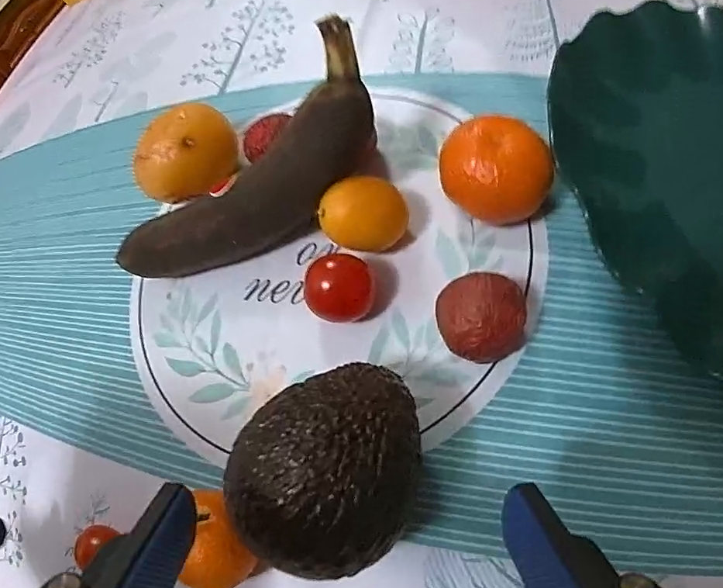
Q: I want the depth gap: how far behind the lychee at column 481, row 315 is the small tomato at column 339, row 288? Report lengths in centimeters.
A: Roughly 2.5cm
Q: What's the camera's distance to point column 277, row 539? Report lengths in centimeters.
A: Roughly 11.6cm
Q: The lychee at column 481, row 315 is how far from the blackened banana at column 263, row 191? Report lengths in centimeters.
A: Roughly 9.9cm
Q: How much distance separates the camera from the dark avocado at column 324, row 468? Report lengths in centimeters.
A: Roughly 11.8cm
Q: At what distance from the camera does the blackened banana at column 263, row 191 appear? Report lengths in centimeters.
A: Roughly 18.6cm
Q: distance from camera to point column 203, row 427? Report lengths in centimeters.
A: Roughly 18.9cm
